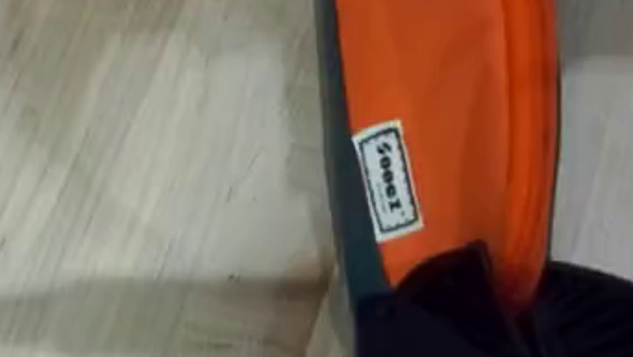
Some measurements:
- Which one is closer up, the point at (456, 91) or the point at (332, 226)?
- the point at (456, 91)
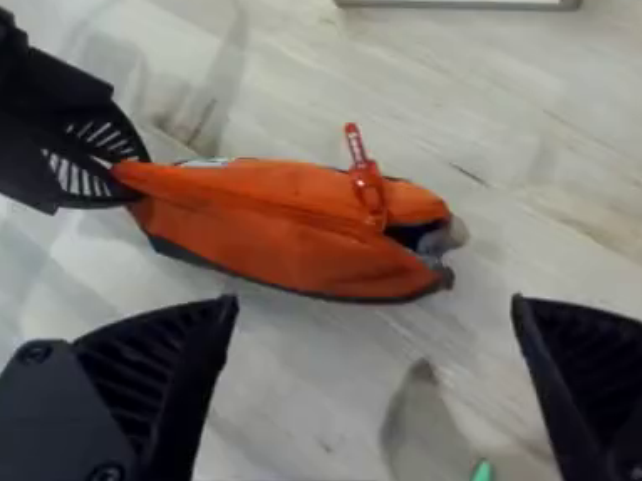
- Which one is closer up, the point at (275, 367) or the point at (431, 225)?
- the point at (431, 225)
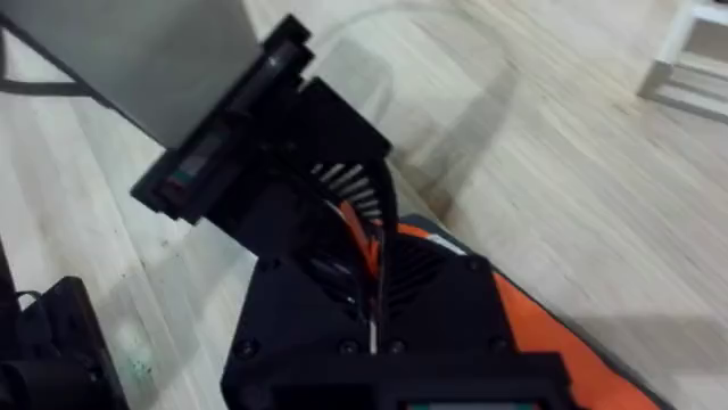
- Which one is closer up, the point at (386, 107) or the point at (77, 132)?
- the point at (386, 107)
